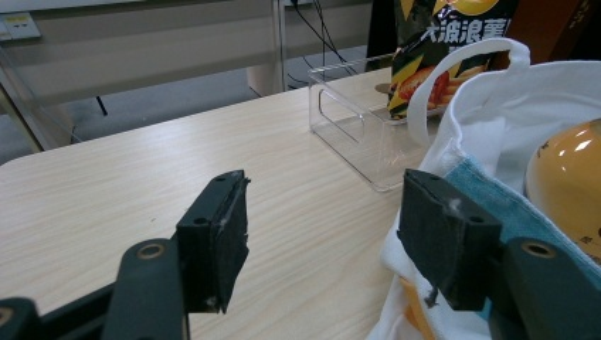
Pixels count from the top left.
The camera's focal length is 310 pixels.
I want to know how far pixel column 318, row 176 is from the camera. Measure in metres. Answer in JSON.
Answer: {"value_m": 0.330}
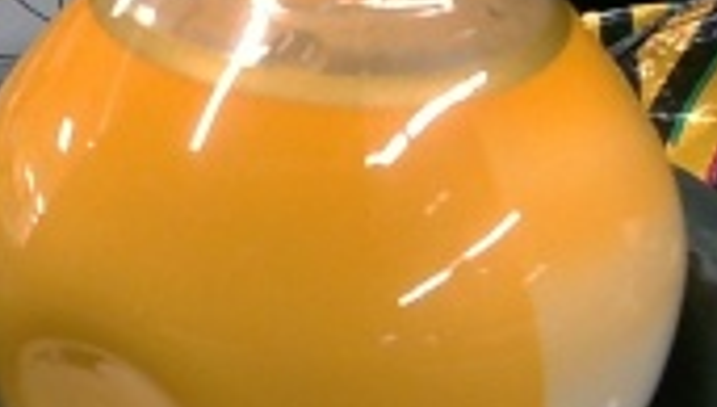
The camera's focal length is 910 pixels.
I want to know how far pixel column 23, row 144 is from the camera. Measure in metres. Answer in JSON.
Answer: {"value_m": 0.069}
